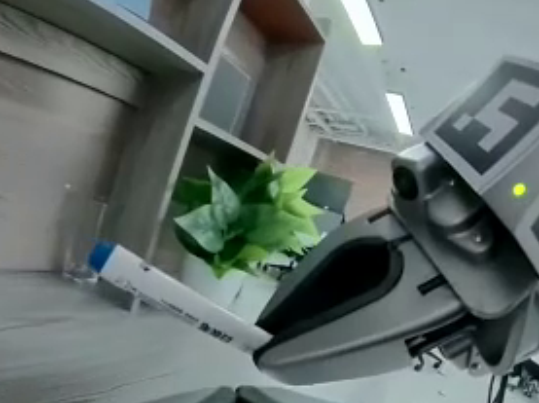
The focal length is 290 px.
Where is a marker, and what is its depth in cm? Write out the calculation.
Position in the image: (176, 296)
Edges: (91, 251), (261, 343)
Apparent span = √((261 - 91)² + (343 - 251)²) = 193 px
Physical span ≈ 9.4 cm
Depth = focal length × physical span / apparent span = 290 × 9.4 / 193 = 14.1 cm
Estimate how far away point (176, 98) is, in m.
0.366
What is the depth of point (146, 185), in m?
0.384
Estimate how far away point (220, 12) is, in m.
0.332
